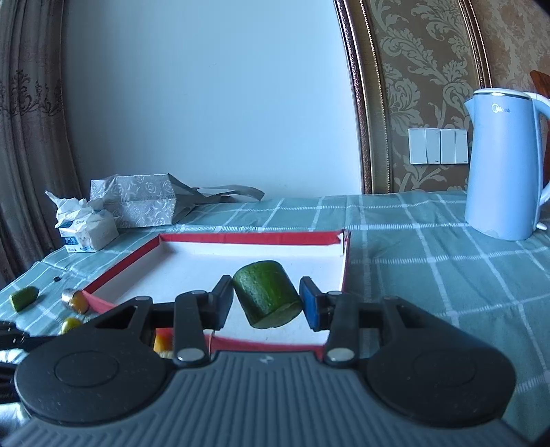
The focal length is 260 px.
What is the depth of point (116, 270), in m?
0.336
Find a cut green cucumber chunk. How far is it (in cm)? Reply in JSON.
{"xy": [268, 297], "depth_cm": 12.1}
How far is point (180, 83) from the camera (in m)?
0.744
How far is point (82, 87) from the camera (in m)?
0.852
